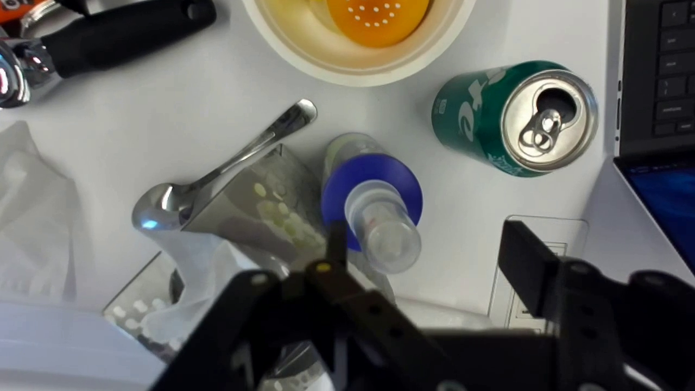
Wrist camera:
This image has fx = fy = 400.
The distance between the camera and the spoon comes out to 31.9 cm.
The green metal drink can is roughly 6.3 cm across.
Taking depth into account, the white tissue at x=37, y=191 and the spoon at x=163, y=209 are 9.0 cm apart.
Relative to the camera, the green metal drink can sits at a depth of 21.6 cm.
